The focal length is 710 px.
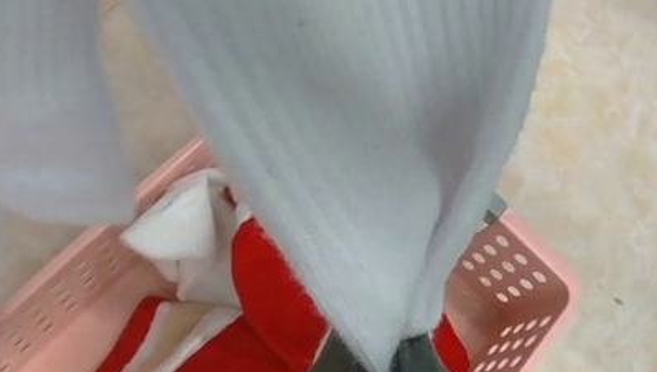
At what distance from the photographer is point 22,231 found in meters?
0.419

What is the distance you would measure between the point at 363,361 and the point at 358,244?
0.060ft

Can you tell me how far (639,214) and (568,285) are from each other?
161 millimetres

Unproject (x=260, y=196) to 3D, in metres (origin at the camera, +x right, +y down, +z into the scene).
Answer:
(-0.008, 0.002, 0.093)

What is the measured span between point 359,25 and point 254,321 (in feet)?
0.834

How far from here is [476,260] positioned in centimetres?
42.8

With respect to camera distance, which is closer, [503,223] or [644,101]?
[503,223]

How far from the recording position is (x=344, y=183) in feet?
0.329

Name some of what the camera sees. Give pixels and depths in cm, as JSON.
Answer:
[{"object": "pink basket", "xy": [516, 287], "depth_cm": 41.6}]

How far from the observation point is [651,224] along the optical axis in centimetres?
50.5

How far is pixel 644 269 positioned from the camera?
49.1cm

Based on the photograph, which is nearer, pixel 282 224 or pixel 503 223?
pixel 282 224

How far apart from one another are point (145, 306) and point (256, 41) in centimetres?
34.0

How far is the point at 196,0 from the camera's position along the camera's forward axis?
0.083m

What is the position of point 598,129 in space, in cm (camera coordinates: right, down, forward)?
(20.3, -4.3, 52.4)

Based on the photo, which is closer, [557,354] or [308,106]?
[308,106]

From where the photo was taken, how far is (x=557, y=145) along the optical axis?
1.681ft

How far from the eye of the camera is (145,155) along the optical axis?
449 millimetres
